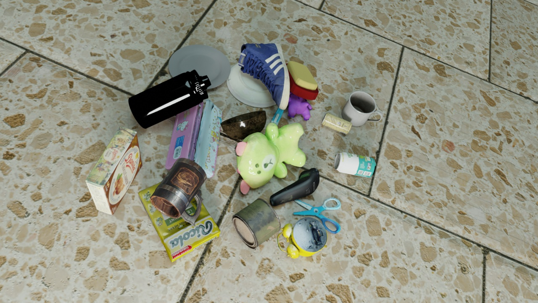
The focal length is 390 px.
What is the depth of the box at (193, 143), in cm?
99.3
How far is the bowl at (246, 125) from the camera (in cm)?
100.7
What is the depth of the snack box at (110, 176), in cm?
83.9
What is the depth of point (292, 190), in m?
0.946
